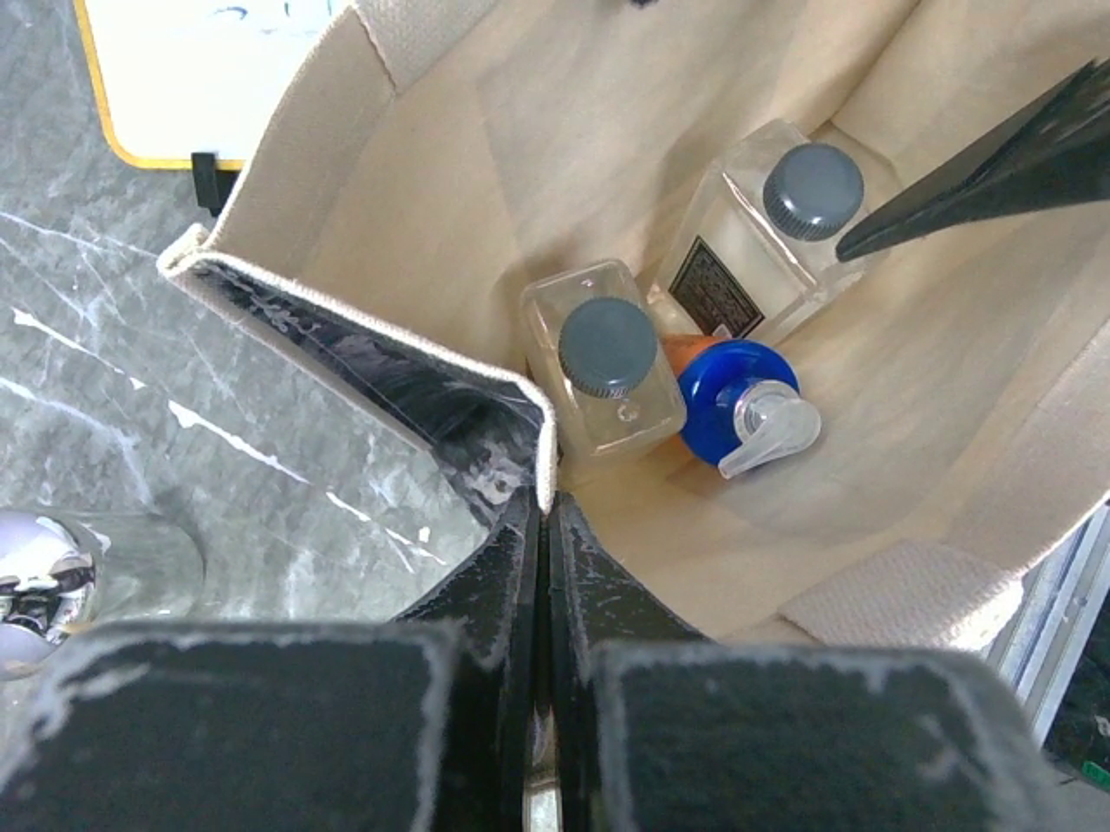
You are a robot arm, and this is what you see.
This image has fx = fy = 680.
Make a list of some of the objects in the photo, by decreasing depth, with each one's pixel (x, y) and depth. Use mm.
1. whiteboard with yellow frame: [172, 80], 390 mm
2. clear plastic bottle: [753, 252], 286 mm
3. clear glass jar: [63, 572], 286 mm
4. blue pump bottle: [746, 409], 260 mm
5. clear plastic bottle: [592, 344], 242 mm

